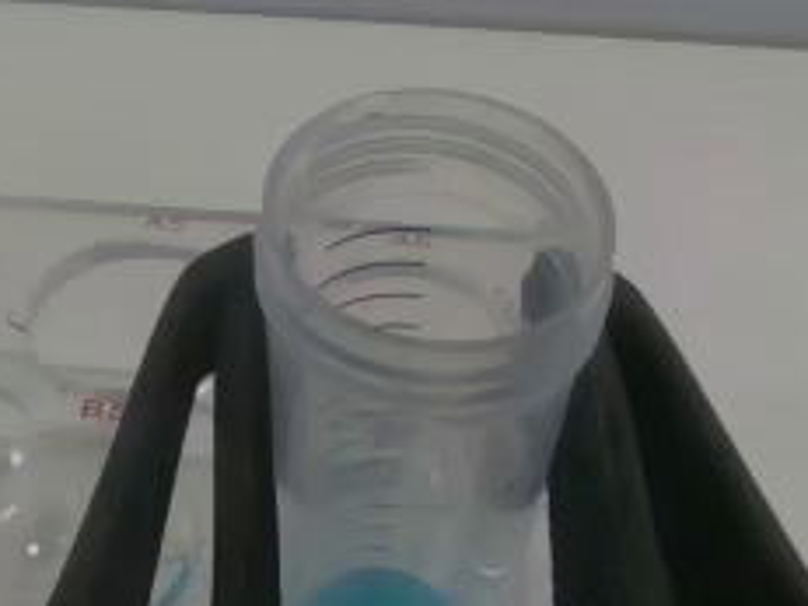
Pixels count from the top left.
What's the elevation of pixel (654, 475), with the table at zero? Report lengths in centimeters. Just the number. 10.5
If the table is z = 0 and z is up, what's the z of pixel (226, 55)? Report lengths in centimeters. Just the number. 0.0
